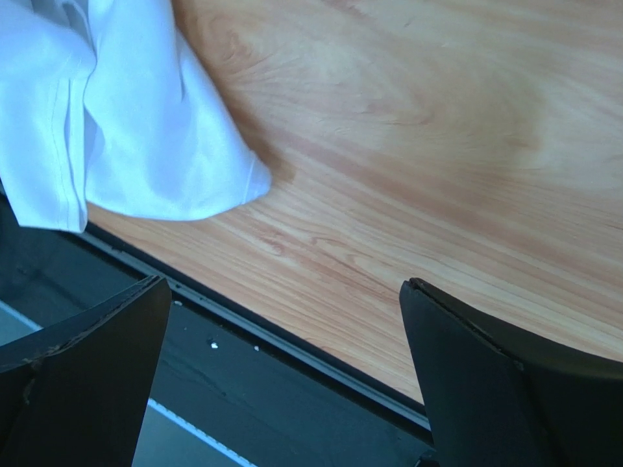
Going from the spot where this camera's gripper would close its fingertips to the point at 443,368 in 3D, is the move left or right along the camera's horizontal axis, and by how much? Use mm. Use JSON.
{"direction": "right", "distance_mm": 44}

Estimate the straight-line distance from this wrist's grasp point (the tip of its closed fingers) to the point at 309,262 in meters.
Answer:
0.116

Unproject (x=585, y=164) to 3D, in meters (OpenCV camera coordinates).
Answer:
(0.122, -0.031, 0.194)

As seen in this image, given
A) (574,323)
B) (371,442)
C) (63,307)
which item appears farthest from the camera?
(63,307)

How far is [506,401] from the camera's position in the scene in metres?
0.078

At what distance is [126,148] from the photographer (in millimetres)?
237

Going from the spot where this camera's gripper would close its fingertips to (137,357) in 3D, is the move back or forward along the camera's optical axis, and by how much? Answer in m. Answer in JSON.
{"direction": "back", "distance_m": 0.035}

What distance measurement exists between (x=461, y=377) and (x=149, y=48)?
0.218 metres

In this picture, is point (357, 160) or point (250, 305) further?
point (250, 305)

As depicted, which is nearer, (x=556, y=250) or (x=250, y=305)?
(x=556, y=250)

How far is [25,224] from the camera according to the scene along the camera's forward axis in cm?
28.0

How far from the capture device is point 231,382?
32.7 centimetres

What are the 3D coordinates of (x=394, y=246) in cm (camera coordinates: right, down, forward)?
(4.6, 0.8, 24.1)

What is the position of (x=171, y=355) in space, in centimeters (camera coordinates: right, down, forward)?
(-11.7, 10.1, 34.0)

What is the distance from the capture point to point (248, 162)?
0.235 meters

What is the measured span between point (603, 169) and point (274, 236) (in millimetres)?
173

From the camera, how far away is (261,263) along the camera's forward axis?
27.8cm

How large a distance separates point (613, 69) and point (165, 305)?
201 millimetres

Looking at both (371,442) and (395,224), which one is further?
(371,442)

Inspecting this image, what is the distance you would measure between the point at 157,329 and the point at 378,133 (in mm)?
148

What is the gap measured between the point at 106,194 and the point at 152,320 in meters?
0.173

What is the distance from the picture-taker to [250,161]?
23.6cm

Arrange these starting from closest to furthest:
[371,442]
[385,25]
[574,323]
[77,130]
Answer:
1. [385,25]
2. [574,323]
3. [77,130]
4. [371,442]

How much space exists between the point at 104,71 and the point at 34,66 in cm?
4.0

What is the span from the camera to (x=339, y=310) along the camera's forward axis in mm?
270

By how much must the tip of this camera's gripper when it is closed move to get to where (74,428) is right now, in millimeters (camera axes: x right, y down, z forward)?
(-37, 23, -68)

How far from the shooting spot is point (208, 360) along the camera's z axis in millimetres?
327
